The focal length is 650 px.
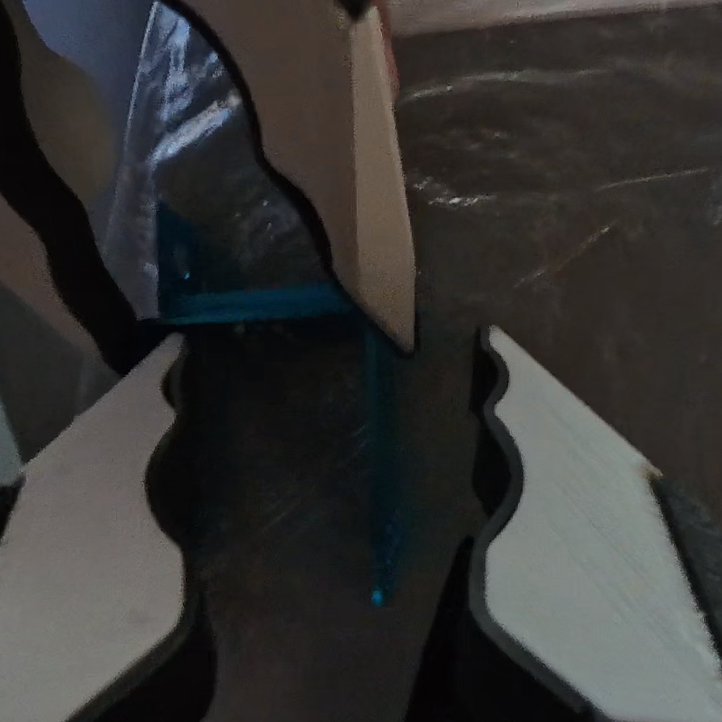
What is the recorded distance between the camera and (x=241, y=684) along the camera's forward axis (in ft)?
0.513

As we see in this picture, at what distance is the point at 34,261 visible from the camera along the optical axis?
5.04 inches

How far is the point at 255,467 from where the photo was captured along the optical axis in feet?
0.536

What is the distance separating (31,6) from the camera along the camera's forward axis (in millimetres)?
193
